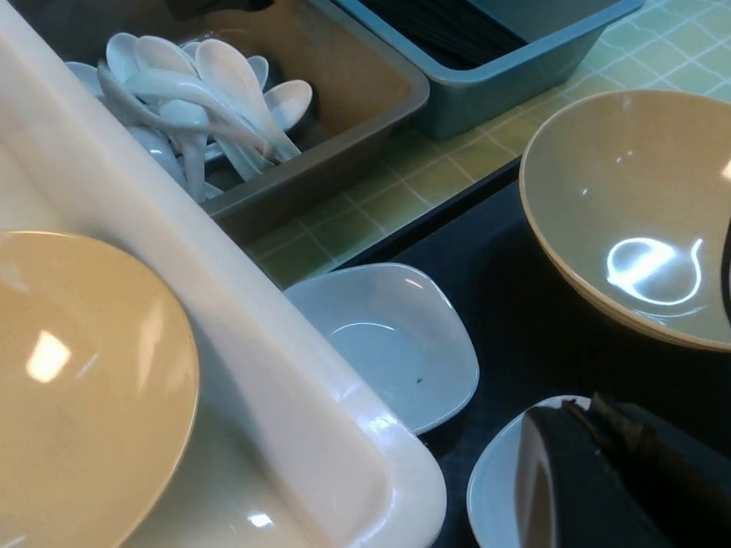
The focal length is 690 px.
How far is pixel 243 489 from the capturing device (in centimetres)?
40.1

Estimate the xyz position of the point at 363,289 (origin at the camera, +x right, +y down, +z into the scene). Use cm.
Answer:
(-0.1, 1.1, 47.2)

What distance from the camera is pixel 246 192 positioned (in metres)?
0.430

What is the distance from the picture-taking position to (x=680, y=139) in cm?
50.9

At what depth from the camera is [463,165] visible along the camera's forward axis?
584 millimetres

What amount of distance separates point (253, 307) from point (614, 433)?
22.1 centimetres

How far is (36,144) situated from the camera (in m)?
0.461

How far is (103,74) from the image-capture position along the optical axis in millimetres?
577

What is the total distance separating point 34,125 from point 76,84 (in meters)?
0.068

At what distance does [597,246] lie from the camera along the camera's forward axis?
0.514 meters

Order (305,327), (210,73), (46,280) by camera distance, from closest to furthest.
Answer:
1. (305,327)
2. (46,280)
3. (210,73)

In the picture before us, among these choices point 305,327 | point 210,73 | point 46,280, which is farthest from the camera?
point 210,73

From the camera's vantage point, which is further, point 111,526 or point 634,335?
point 634,335

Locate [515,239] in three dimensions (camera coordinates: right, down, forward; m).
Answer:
(0.113, -0.026, 0.529)

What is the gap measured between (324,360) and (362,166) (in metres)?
0.270

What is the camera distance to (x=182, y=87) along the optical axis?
55.5 cm

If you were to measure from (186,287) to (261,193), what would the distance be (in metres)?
0.102

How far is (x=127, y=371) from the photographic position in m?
0.388

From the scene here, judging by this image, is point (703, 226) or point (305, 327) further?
point (703, 226)

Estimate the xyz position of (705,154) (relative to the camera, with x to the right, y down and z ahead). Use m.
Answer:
(0.240, -0.085, 0.507)

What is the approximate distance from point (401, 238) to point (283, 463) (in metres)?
0.210

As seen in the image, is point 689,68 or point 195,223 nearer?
point 195,223

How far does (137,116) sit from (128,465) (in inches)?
12.29
